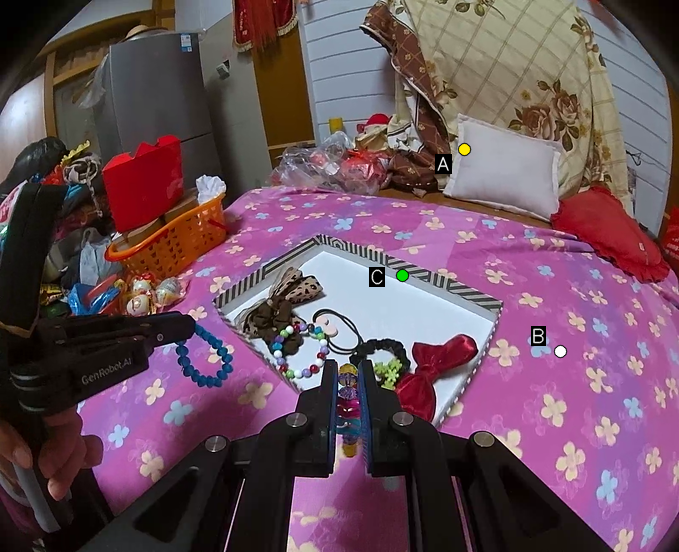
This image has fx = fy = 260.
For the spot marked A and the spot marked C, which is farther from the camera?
The spot marked A is deeper.
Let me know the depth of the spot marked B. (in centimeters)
About 24.9 centimeters from the camera.
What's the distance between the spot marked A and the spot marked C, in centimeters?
It comes to 72.9 centimeters.
